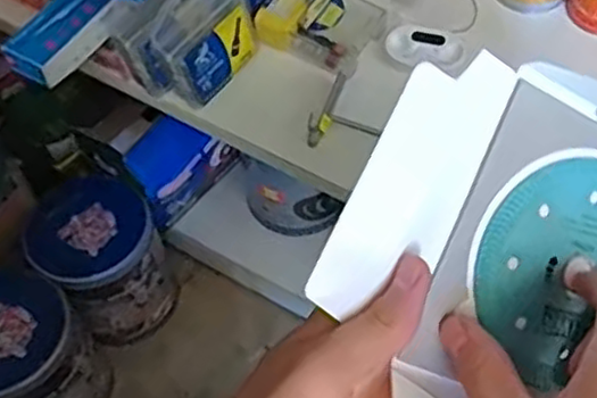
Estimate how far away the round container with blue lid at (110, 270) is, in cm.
77.0
